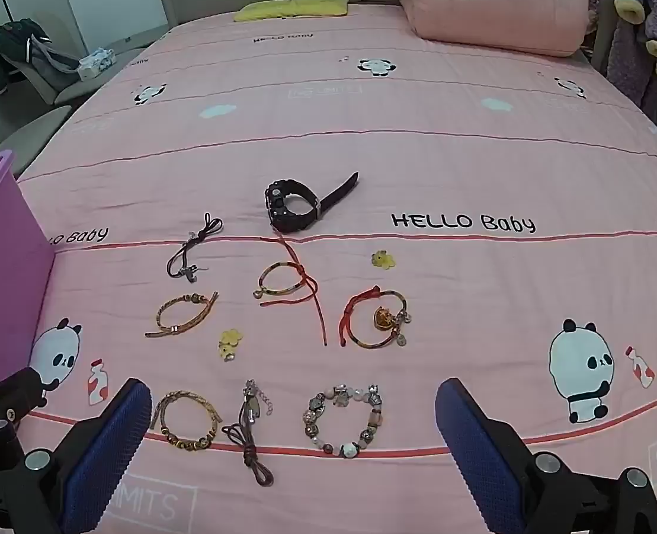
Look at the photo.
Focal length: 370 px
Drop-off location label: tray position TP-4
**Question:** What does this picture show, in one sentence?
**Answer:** It shows a gripper over a pink printed bed sheet with a collection of wrist accessories laid out on it.

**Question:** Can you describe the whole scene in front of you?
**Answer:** Several bracelets and cords, a black watch and small yellow pieces are spread out on a pink sheet with cartoon prints and lettering. Pillows lie at the far end, and part of a purple object is at the left edge. Your two dark gripper fingers with blue pads reach in from the bottom corners.

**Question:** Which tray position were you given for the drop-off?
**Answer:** Tray position TP-4

**Question:** Let me know whether the surface at (433, 521) is farther from the camera than 10 centimetres.
**Answer:** yes

**Question:** From the camera's point of view, is the surface at (327, 310) or the watch at pixel (292, 205) farther away?
**Answer:** the watch at pixel (292, 205)

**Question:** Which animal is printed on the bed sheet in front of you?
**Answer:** Panda

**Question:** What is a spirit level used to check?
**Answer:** Whether a surface is level or plumb

